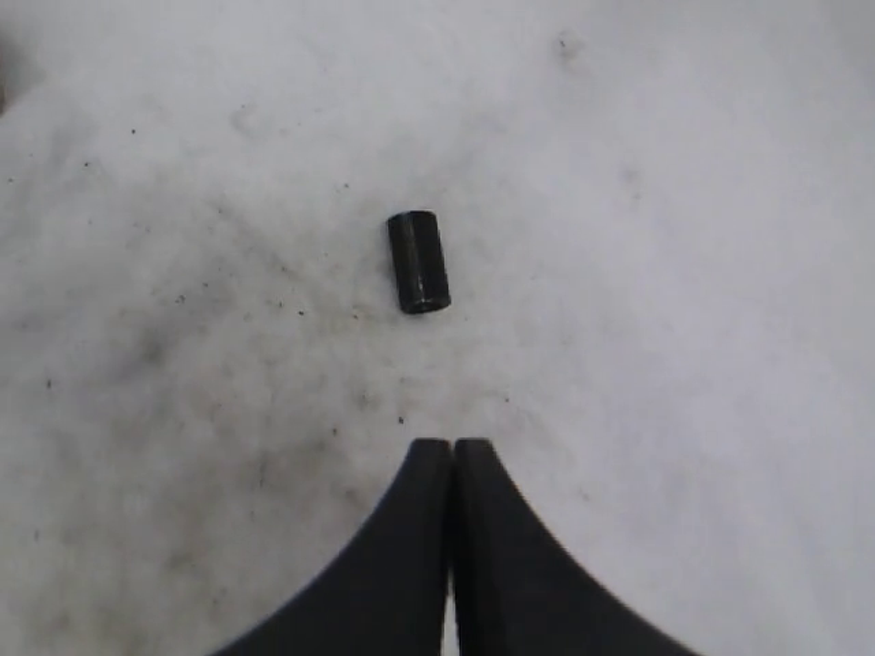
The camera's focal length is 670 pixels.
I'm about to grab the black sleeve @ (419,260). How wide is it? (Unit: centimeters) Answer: around 1.8 centimeters
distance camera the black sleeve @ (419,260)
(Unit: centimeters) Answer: around 22.2 centimeters
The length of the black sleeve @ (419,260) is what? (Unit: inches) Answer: around 1.4 inches
